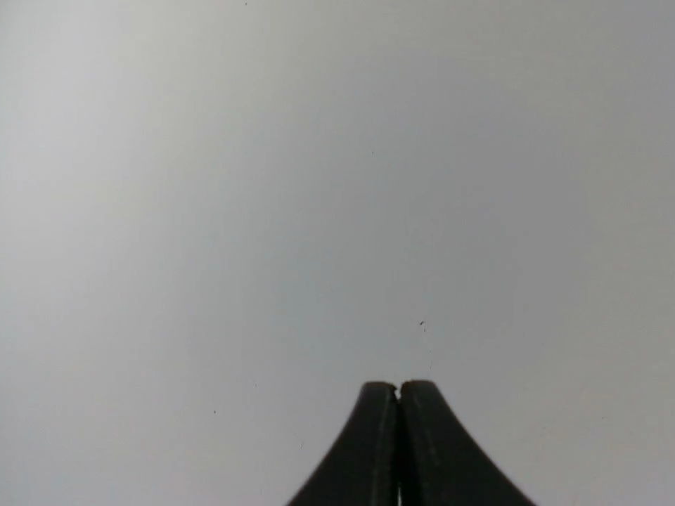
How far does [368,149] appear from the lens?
52.8 centimetres

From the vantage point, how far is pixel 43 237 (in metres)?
0.607

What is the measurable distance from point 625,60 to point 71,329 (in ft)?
1.715

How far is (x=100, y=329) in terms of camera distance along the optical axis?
59.2cm

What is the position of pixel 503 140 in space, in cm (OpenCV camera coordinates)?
(13.1, -9.0, 50.0)

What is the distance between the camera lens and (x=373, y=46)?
20.74 inches

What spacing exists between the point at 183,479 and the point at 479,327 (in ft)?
0.970

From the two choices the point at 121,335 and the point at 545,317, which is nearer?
the point at 545,317

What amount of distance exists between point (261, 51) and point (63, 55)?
19.3 cm

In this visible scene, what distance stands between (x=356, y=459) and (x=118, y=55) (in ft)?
1.895

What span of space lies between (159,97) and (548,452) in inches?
17.53

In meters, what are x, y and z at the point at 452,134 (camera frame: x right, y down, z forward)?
(0.093, -0.096, 0.510)

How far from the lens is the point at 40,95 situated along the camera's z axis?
0.611m

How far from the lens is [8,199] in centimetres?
61.7

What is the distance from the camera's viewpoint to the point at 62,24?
607mm

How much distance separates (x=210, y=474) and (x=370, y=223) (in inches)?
10.32

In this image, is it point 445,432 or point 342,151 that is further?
point 342,151

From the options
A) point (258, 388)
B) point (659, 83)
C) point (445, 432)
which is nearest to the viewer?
point (445, 432)

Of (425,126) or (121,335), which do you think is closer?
(425,126)

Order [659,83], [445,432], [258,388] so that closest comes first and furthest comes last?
1. [445,432]
2. [659,83]
3. [258,388]

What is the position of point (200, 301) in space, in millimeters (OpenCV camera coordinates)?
(-119, 42, 566)

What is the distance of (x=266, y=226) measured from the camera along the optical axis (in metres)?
0.551

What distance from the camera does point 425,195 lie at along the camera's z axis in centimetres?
51.6
